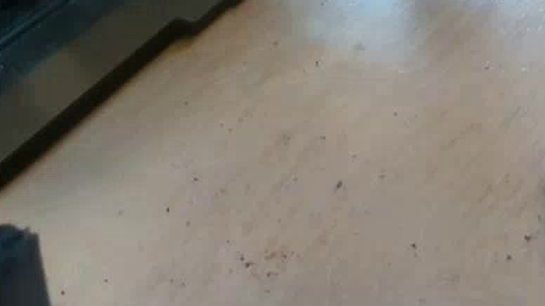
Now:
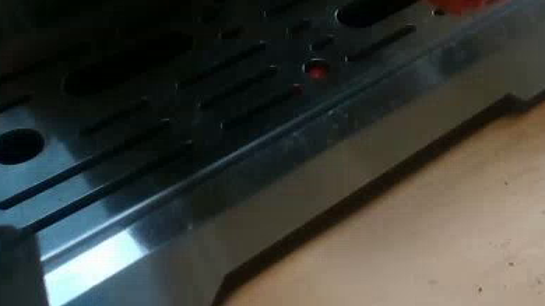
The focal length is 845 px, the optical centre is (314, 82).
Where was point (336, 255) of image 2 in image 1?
[20, 207]
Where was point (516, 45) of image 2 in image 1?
out of view
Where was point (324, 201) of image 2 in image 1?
out of view
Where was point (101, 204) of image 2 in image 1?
out of view
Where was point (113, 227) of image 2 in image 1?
out of view
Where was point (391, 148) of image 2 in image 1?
[60, 91]
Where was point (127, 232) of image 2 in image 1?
out of view
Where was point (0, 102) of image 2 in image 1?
out of view
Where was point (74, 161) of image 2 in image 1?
out of view
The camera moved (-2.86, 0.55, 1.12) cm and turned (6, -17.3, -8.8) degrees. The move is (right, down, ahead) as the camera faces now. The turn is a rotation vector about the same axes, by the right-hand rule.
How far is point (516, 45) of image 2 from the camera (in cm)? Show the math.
In image 1: out of view, so can't triangulate
Estimated depth ≈ 35.6 cm
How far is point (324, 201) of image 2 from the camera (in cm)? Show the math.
In image 1: out of view, so can't triangulate
Estimated depth ≈ 31.6 cm
